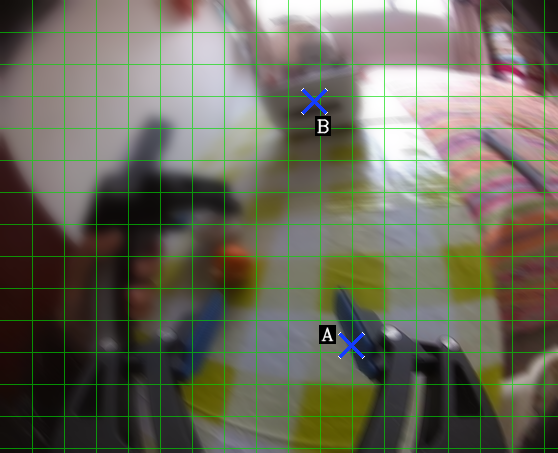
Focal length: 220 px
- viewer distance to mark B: 0.324 m
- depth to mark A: 0.087 m
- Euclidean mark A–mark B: 0.377 m
